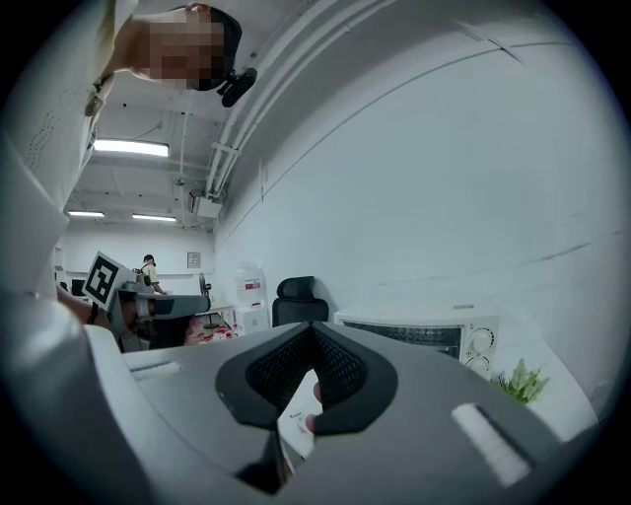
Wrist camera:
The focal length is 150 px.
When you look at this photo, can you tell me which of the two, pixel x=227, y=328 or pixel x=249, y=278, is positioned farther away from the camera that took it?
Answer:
Pixel x=227, y=328.
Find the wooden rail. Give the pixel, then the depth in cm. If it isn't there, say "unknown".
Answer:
unknown
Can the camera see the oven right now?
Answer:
Yes.
